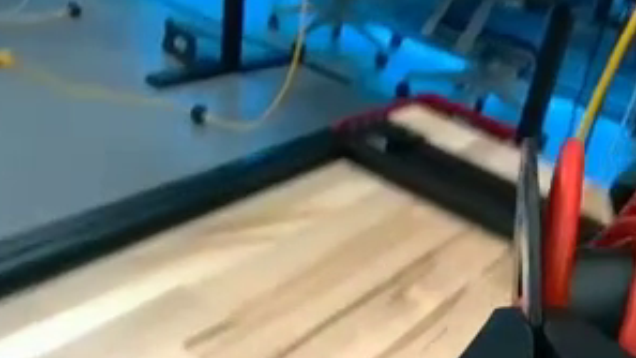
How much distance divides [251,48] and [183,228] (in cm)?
302.2

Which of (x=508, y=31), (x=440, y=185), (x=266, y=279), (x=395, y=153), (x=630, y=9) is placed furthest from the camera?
(x=508, y=31)

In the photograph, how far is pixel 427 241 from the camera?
0.56 metres

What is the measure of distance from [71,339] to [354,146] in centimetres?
31.8

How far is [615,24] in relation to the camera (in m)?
0.97

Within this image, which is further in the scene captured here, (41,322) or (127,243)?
(127,243)

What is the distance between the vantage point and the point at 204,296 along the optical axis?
1.521 ft

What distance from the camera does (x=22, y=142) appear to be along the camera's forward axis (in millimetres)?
2406

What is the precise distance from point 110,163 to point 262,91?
88.9 cm

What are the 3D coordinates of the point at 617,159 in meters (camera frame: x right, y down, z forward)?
(1.364, -0.094, 2.997)

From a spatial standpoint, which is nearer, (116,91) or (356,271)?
(356,271)

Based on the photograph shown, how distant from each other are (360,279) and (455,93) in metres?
2.69

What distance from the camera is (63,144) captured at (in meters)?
2.43

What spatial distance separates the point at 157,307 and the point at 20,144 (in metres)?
2.11

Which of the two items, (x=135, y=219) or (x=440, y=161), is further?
(x=440, y=161)

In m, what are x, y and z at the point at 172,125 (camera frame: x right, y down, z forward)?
(-0.507, -0.188, 2.661)

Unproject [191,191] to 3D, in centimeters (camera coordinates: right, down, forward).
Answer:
(-9.2, 1.1, 55.2)

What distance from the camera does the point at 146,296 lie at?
45.8 cm

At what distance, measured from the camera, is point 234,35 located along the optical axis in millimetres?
3169

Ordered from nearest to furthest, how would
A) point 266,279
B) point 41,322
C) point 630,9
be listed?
1. point 41,322
2. point 266,279
3. point 630,9

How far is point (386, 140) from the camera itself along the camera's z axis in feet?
2.20

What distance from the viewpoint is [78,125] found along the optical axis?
2.57 meters

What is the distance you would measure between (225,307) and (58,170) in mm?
1959
